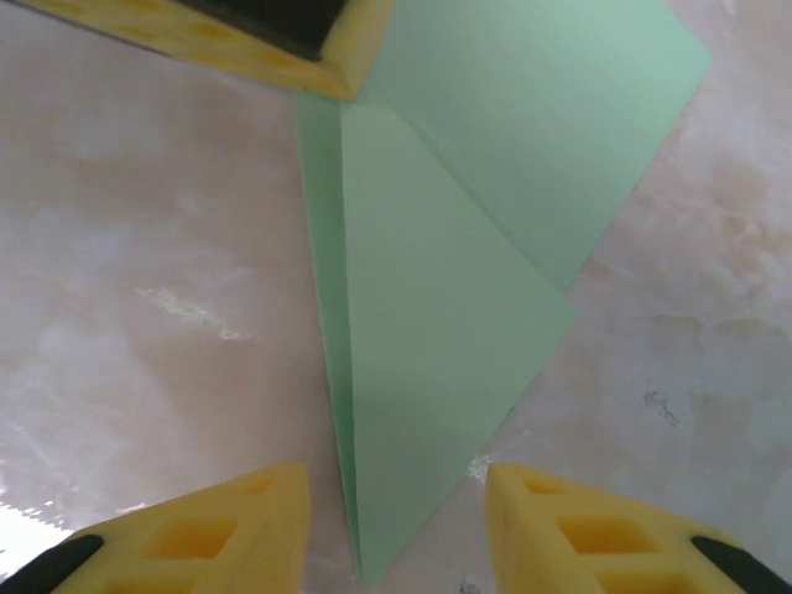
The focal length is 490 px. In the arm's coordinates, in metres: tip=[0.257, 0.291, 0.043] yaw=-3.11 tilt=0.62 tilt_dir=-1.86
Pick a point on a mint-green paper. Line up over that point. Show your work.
Mint-green paper: at (501, 133)
Going straight down, the gripper lands at: (369, 455)
Offset right in the image: about 0.039 m
Offset up in the image: about 0.092 m
Image right, in the arm's axes = (cos(yaw), sin(yaw)) = (cos(-3.11), sin(-3.11)) = (-1.000, -0.032)
Image up, in the arm's axes = (-sin(yaw), cos(yaw)) = (0.032, -1.000)
Move = offset right * image right + offset up * image up = 0.039 * (-1.000, -0.032) + 0.092 * (0.032, -1.000) = (-0.036, -0.093) m
New position = tip + move = (0.257, 0.291) + (-0.036, -0.093) = (0.221, 0.198) m
Length of the move = sqrt((-0.036)^2 + (-0.093)^2) = 0.100 m
Lined up already (within 0.02 m)? 0.100 >= 0.02, so no
